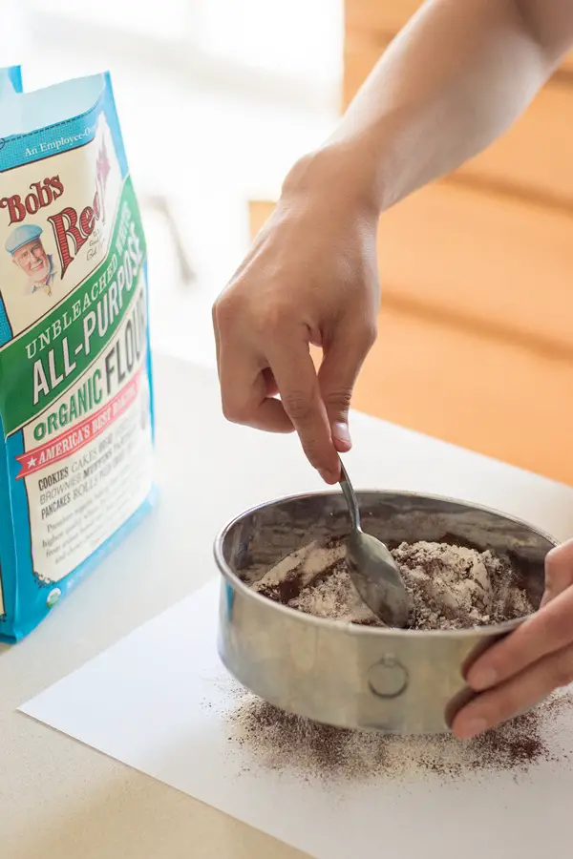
In this image, the depth of the metal spoon at <374, 567> is roughly 732mm.
